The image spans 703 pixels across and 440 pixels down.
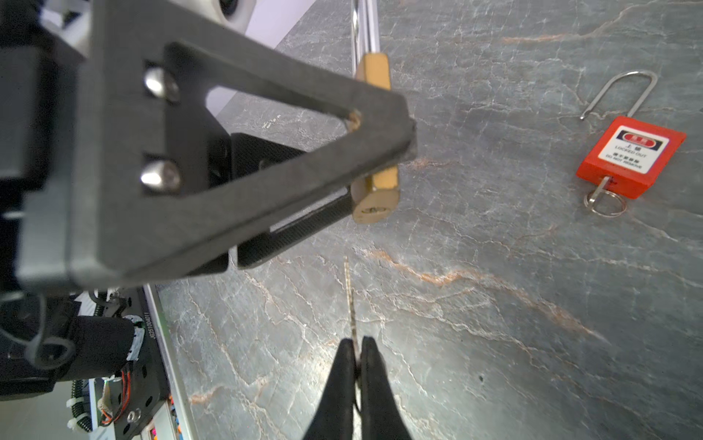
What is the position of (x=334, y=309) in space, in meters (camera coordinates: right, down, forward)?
(-0.020, 0.088, 0.236)

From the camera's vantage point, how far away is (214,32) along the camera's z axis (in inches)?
2.47

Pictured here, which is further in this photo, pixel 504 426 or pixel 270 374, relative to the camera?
pixel 270 374

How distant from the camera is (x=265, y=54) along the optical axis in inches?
2.61

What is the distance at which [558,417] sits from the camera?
15.3 centimetres

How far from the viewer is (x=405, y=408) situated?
0.185 metres

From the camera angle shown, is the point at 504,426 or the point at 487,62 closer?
the point at 504,426

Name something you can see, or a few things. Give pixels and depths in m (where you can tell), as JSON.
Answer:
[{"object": "keyway", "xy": [374, 209], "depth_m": 0.092}, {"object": "table", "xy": [495, 305], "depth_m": 0.188}, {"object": "red padlock", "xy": [632, 156], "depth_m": 0.172}, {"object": "key", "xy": [350, 301]}]

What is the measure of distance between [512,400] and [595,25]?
32.7 cm

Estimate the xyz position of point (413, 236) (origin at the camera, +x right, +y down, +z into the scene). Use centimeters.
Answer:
(5.6, 2.2, 23.4)

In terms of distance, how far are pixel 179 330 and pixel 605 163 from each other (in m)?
0.453

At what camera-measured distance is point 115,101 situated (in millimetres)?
52

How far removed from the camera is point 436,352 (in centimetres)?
19.1

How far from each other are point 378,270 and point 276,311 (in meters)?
0.119

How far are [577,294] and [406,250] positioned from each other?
0.124 metres

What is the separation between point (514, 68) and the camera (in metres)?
0.260

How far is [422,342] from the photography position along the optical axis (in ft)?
0.647

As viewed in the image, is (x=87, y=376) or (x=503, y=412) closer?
(x=503, y=412)
